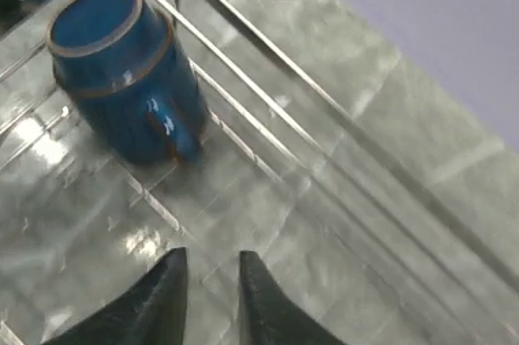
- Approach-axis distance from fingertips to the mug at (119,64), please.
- ~119 mm
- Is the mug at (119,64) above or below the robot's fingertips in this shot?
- above
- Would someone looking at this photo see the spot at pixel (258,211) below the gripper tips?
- no
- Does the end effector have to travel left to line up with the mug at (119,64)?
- yes
